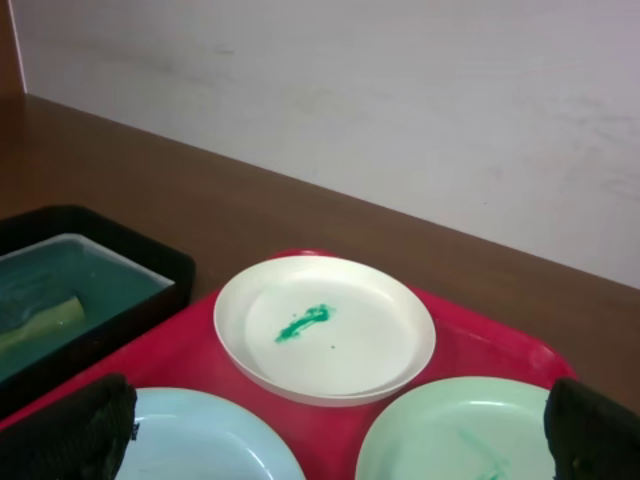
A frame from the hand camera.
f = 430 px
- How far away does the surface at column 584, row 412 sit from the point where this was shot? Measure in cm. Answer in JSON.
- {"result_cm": 7.8}
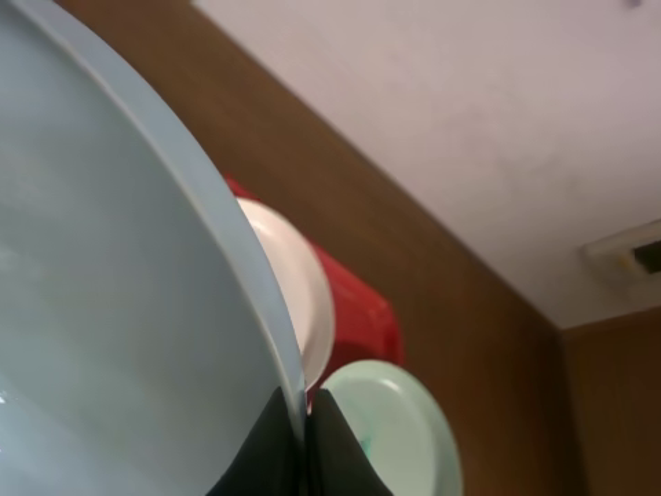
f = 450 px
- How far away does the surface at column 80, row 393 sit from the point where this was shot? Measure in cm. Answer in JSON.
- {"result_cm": 13.0}
